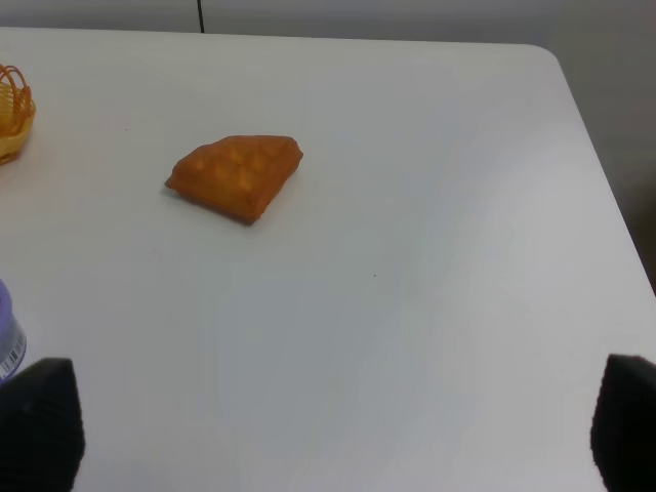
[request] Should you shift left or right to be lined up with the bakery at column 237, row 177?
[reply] left
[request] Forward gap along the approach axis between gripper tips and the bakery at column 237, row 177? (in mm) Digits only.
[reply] 378
